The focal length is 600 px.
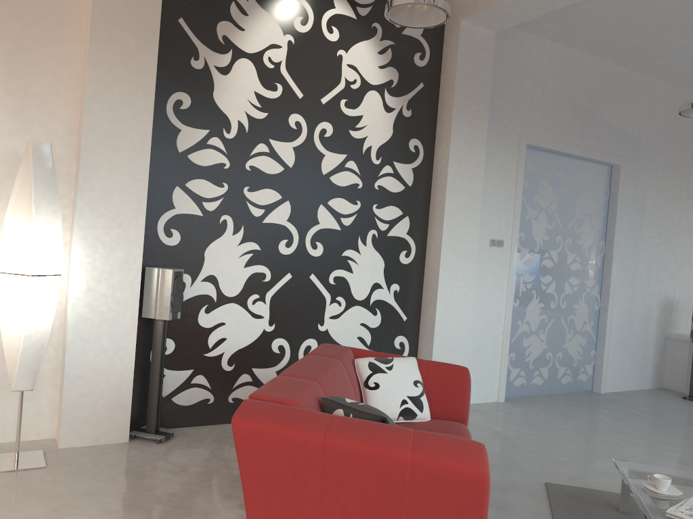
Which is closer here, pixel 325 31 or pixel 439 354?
pixel 325 31

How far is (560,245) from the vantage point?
20.2 feet

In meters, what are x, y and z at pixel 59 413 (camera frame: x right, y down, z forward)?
(-1.76, 0.95, 3.69)

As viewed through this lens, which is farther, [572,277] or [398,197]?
[572,277]

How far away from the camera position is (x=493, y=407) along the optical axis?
5.48 m

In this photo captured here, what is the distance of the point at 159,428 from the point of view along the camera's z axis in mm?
3925

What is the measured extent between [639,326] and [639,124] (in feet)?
7.36

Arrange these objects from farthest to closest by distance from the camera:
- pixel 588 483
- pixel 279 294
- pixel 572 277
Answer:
pixel 572 277
pixel 279 294
pixel 588 483

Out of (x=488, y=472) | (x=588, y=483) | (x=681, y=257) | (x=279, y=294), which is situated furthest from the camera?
(x=681, y=257)

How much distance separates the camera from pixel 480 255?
18.0 ft

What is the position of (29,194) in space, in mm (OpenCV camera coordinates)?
(-1695, -346, 3208)

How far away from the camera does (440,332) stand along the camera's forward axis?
5.05 meters

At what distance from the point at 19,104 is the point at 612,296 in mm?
5779

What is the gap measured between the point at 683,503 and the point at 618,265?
4245mm

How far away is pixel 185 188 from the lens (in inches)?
161

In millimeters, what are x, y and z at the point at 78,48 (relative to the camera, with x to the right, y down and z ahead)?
(-1653, -1302, 3706)

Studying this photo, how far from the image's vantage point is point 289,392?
2.42 m

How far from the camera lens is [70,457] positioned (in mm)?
3472

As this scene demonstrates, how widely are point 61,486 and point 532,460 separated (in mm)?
2904

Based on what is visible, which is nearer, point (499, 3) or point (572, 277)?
point (499, 3)

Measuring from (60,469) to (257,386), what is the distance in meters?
1.48

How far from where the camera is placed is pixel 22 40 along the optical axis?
355cm

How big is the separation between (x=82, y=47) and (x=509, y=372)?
4602 millimetres
